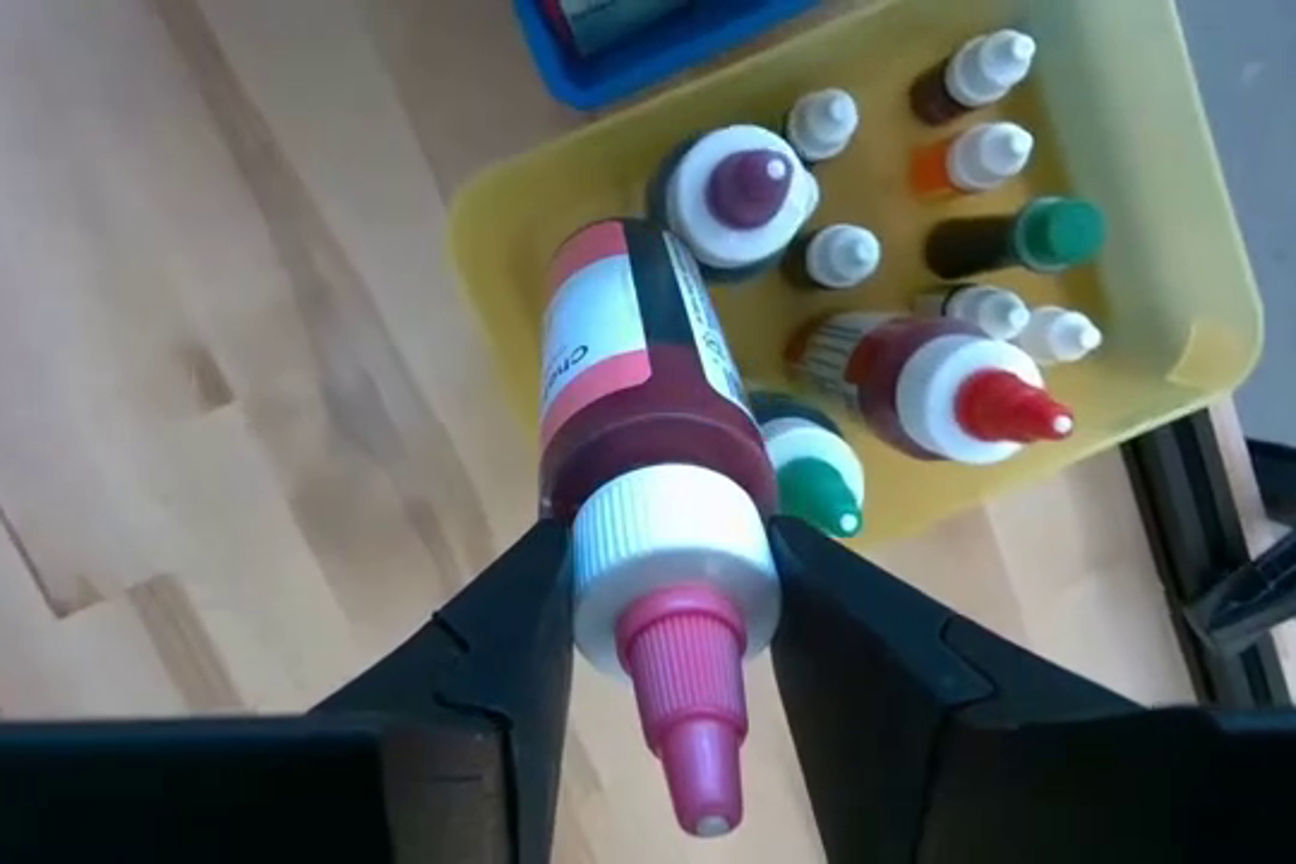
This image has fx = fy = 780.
| more distant of the yellow bin / the purple cap | the yellow bin |
| width of the purple cap in scene | 1.6 cm |
